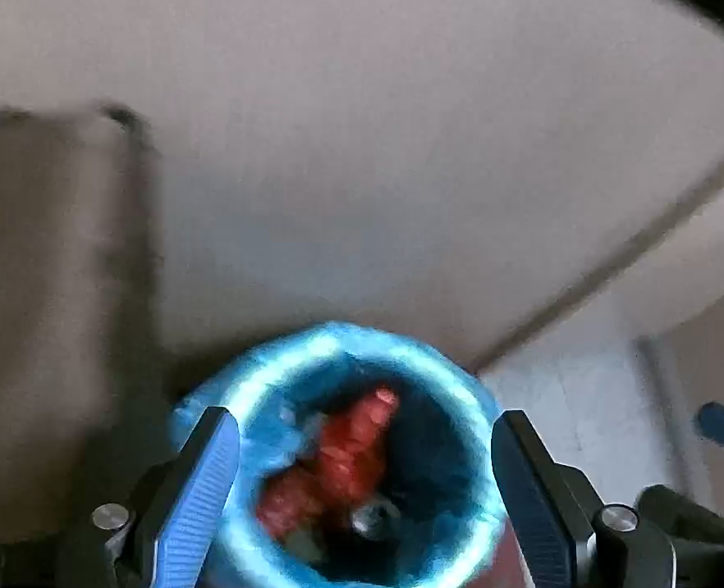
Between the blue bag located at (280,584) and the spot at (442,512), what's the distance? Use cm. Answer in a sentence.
The vector from the blue bag located at (280,584) to the spot at (442,512) has a length of 14.7 cm.

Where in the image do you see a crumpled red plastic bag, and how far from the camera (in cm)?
(354,453), 42.7 cm

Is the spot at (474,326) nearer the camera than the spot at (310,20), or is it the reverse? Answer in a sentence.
Comparing the spot at (474,326) and the spot at (310,20), the smaller distance from the camera belongs to the spot at (310,20).

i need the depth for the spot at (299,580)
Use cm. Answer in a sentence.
The z-distance from the camera to the spot at (299,580) is 31.1 cm.

